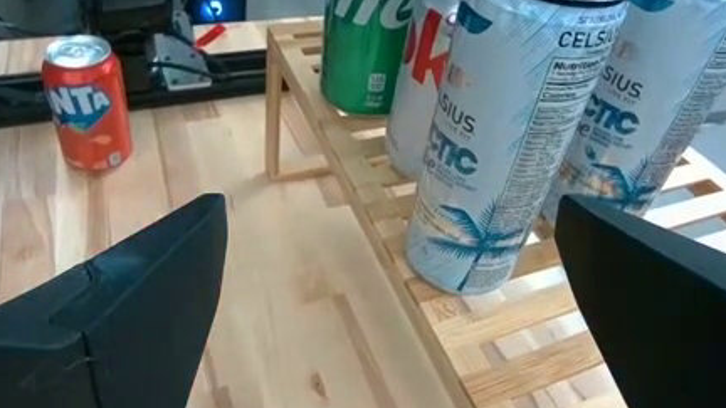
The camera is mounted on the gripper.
The answer for where the Fanta can at pixel (91,103) is vertically in the image relative to the green Sprite can at pixel (370,41) is down.
from the camera's view, the green Sprite can at pixel (370,41) is, relative to the Fanta can at pixel (91,103), on the right.
the green Sprite can at pixel (370,41) is the destination; in depth from the camera, the Fanta can at pixel (91,103) goes closer
